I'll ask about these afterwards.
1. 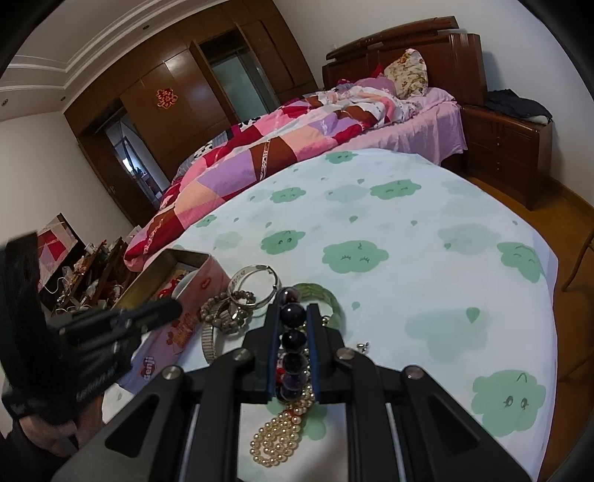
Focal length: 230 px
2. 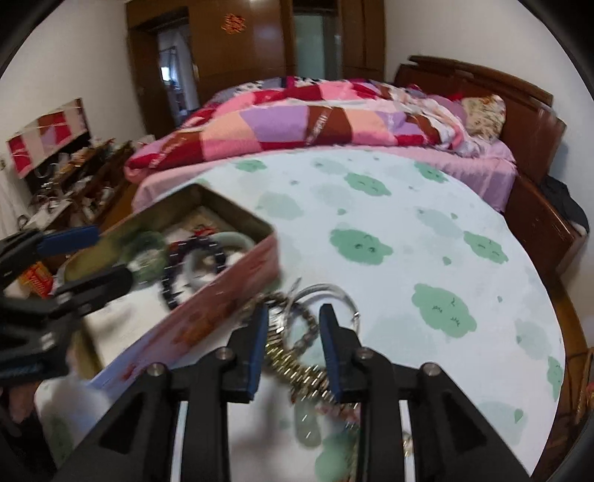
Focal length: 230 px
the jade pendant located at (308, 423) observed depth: 0.119 m.
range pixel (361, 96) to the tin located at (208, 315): 1.231 m.
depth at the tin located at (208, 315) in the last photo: 0.157 m.
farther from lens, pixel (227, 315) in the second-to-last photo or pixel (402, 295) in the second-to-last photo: Pixel (227, 315) in the second-to-last photo.
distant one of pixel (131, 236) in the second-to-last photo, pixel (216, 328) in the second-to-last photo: Pixel (131, 236) in the second-to-last photo.
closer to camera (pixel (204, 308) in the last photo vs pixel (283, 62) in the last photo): Pixel (204, 308) in the last photo.
